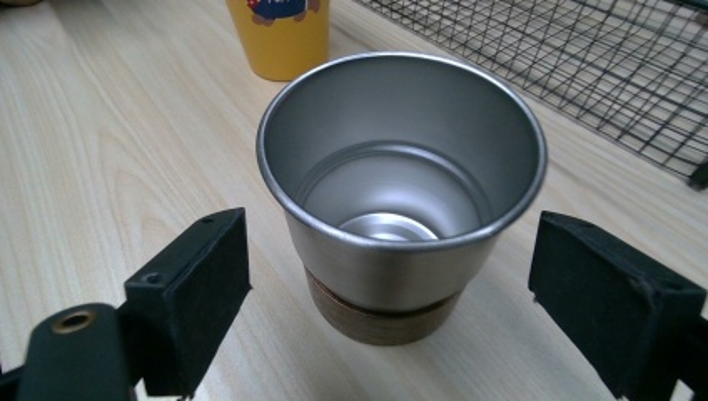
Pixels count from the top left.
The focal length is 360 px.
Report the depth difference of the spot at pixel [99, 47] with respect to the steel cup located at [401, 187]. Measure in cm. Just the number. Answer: 13.1
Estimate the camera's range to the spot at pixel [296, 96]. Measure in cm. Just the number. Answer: 11.7
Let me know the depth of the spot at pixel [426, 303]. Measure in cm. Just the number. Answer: 11.0
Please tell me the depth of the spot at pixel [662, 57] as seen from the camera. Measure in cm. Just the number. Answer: 27.0
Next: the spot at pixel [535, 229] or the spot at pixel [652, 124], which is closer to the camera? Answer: spot at pixel [535, 229]
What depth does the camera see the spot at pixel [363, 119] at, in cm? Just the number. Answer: 14.0
